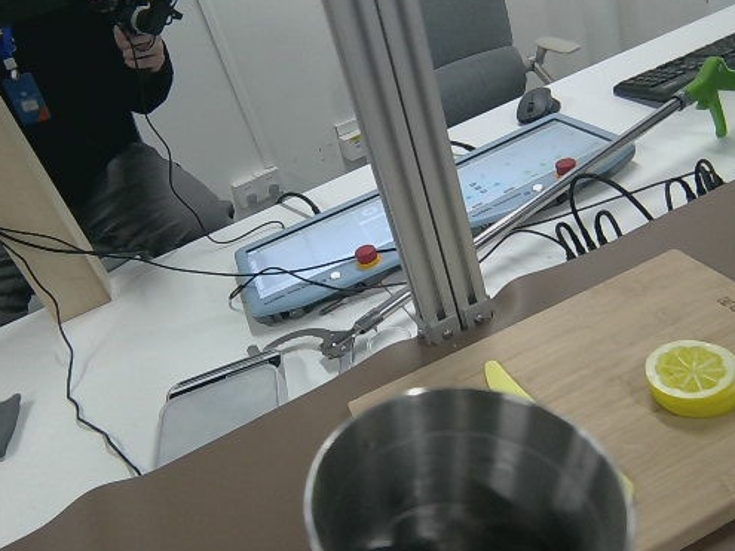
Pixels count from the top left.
Checking: how far is the spot at pixel column 210, row 496 from my camera right now? -> 0.552m
Which of these is closer to the viewer: the spot at pixel column 637, row 450 or the spot at pixel column 311, row 263? -> the spot at pixel column 637, row 450
Camera-to-spot at pixel column 661, row 539 range? -> 0.393m
